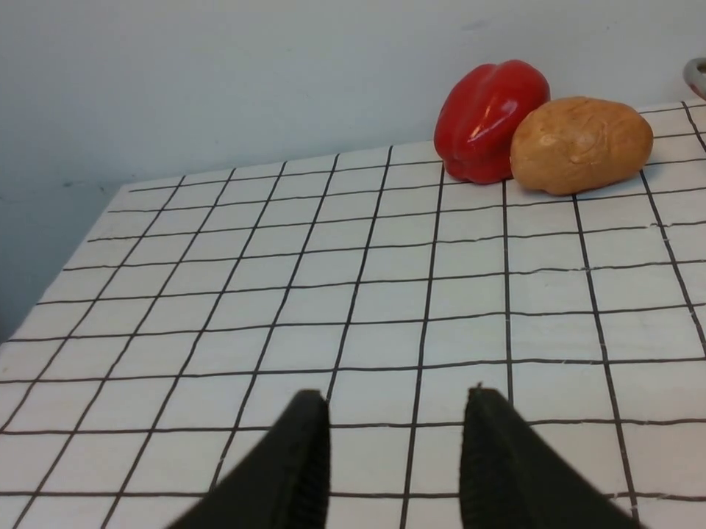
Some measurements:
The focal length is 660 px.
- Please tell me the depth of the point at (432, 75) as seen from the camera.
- 0.567 meters.
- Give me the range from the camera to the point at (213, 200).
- 0.572 meters.
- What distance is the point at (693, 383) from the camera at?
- 0.308 meters.
